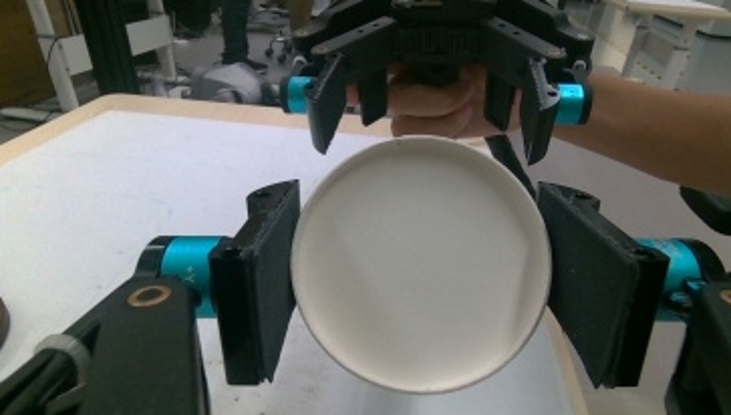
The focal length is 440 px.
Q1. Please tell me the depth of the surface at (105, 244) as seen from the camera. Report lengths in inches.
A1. 13 inches

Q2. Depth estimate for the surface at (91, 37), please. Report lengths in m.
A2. 1.20 metres

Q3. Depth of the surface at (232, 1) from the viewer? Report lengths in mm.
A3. 2765 millimetres

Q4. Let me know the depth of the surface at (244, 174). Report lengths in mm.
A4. 447 millimetres

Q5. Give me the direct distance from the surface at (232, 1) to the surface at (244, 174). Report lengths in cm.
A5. 273 centimetres

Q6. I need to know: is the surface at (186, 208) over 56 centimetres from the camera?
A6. no

